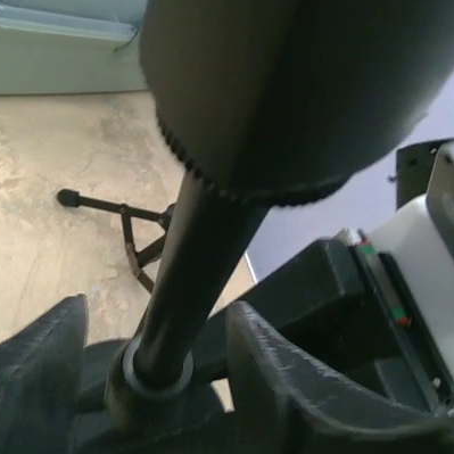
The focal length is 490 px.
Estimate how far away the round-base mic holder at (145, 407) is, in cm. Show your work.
Real span ~ 2.2 cm
Opposite edges: (108, 374), (186, 402)
Span in pixels = sqrt((186 - 108)**2 + (402 - 374)**2) = 83 px
Distance from the camera = focal length * real span / span in pixels = 490 * 2.2 / 83 = 13.0 cm
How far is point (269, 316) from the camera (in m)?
0.17
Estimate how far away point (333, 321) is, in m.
0.16
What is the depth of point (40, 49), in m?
0.42
